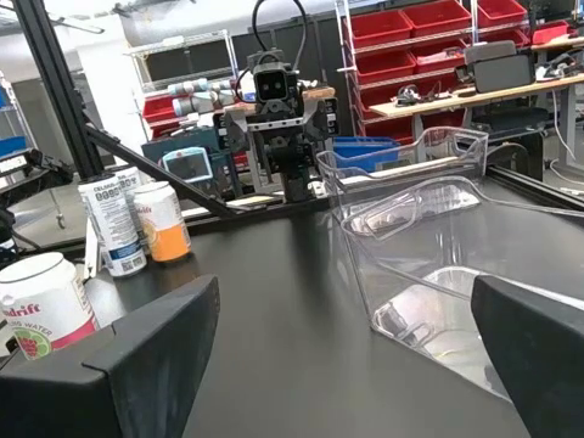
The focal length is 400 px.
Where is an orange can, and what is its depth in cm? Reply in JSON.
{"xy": [157, 206], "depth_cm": 59.0}
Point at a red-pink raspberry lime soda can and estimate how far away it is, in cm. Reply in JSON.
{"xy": [41, 293], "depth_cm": 33.4}
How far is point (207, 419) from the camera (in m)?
0.312
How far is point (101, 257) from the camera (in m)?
0.650
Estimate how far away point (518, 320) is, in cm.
8.6
